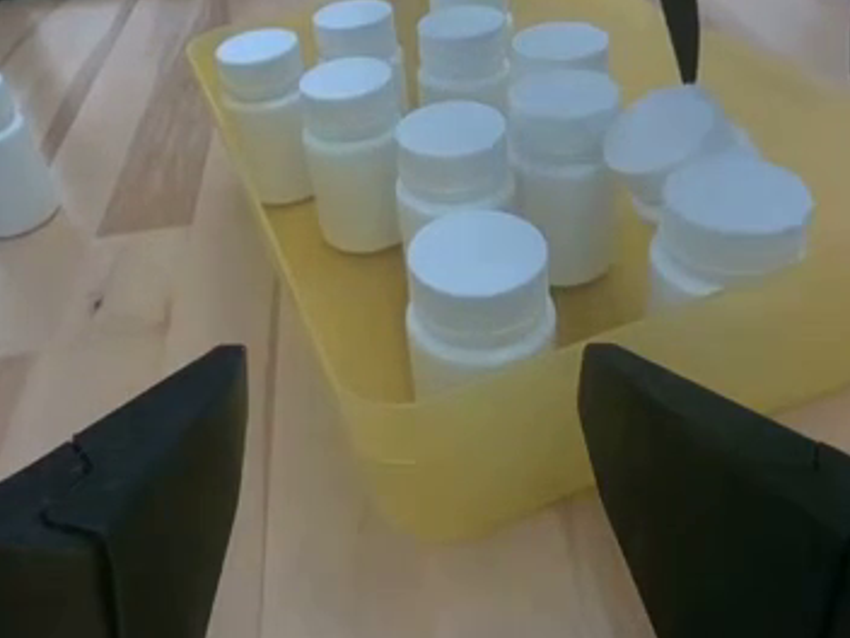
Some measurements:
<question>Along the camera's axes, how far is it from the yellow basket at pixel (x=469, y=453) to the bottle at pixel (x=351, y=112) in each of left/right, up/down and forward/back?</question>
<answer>Left 2.8 centimetres, then up 9.8 centimetres, then forward 9.6 centimetres.</answer>
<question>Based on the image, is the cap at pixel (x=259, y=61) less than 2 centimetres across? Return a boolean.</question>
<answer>False</answer>
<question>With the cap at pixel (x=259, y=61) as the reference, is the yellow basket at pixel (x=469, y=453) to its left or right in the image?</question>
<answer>Right.</answer>
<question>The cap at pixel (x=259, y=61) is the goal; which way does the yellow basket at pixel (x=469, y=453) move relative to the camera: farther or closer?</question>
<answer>Farther.</answer>
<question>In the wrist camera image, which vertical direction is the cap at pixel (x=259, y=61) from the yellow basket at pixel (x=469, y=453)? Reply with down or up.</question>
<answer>Up.</answer>
